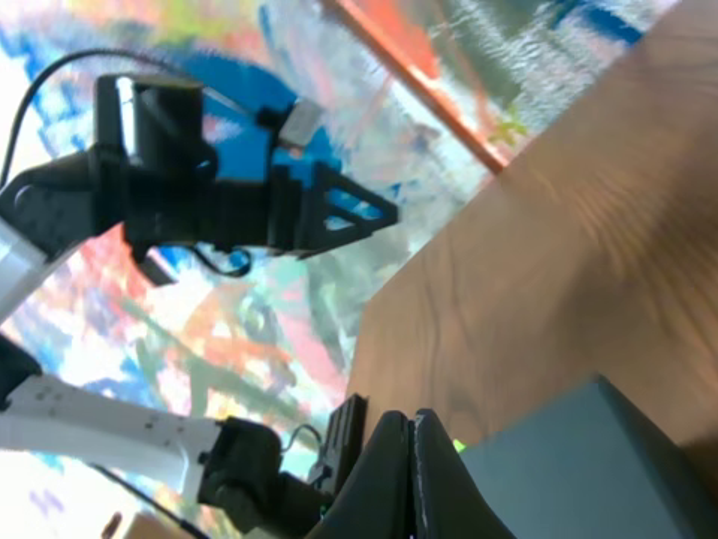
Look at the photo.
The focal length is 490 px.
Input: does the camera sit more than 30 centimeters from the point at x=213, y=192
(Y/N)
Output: Y.
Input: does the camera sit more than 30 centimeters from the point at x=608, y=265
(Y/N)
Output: Y.
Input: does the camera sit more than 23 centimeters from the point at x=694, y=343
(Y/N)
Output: Y.
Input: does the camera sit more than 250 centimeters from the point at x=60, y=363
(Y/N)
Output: N.
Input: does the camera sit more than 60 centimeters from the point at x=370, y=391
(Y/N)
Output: Y.
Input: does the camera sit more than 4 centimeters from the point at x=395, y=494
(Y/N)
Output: Y.
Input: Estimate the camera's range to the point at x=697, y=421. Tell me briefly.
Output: Roughly 28.5 centimeters.
